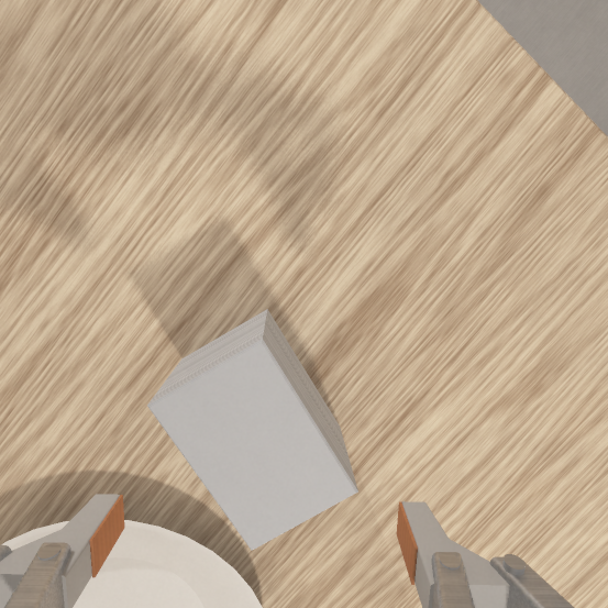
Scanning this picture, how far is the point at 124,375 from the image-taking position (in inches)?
8.22

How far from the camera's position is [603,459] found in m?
0.233

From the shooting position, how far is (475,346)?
0.708 ft

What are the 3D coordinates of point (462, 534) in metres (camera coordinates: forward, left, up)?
(0.238, -0.092, -0.134)

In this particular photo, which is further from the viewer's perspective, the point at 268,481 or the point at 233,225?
the point at 233,225

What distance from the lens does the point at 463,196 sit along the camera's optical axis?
0.658ft

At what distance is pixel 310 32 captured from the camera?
0.183 metres

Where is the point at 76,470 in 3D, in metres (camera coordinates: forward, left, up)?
(0.217, 0.120, -0.088)

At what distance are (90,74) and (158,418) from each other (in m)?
0.153

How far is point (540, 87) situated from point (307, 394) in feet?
0.589

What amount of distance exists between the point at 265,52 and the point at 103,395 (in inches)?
7.20

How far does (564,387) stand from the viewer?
223 mm

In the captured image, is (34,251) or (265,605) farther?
(265,605)

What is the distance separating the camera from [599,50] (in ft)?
3.506

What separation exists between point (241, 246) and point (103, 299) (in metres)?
0.072

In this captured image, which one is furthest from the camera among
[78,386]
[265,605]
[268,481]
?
[265,605]

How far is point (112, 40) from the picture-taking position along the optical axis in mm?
180
